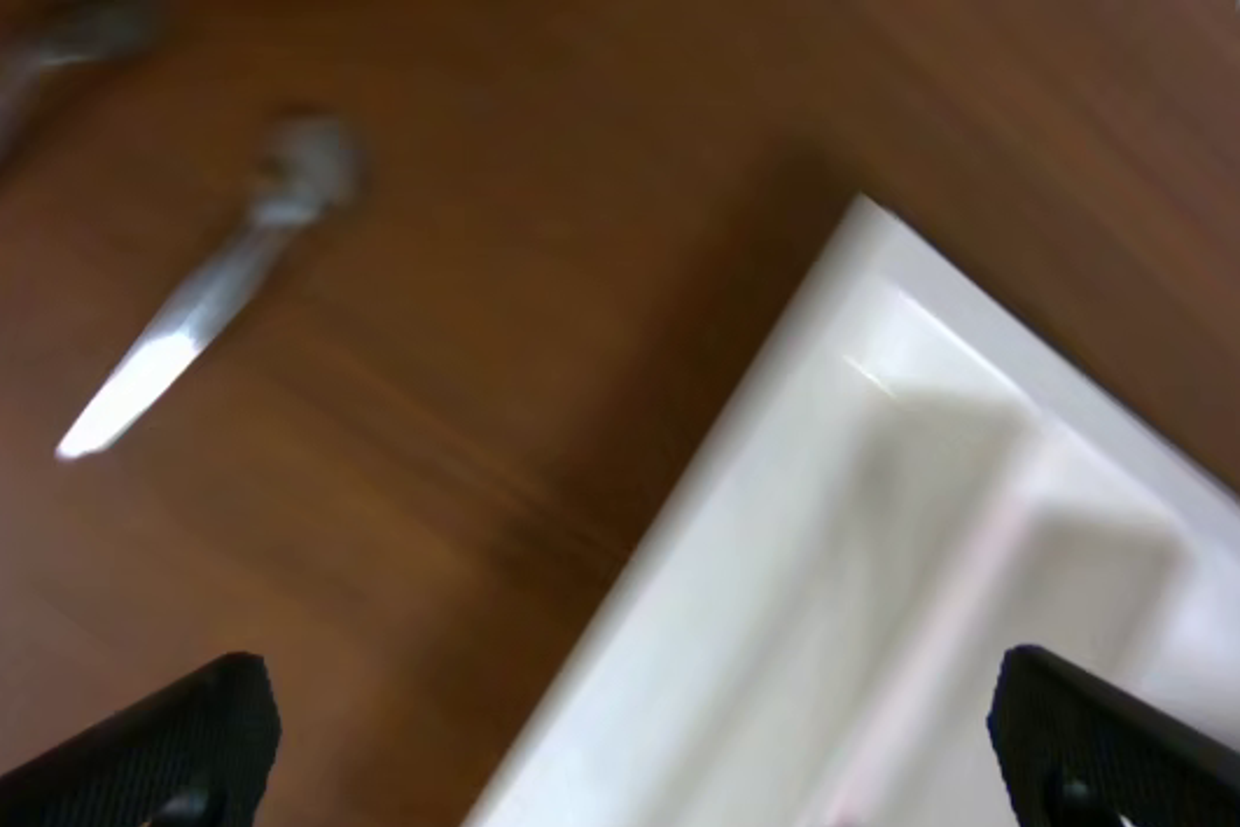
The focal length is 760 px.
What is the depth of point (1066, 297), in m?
0.334
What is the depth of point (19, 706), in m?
0.233
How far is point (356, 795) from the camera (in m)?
0.254
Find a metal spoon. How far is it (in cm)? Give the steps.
Location: (314, 174)
Edge pixels: (136, 420), (341, 127)
Span in the image = √((341 − 136)² + (420 − 127)²) = 358 px
True span ≈ 12.2 cm
Depth = focal length × true span ÷ span in the image = 760 × 12.2 ÷ 358 = 25.9 cm
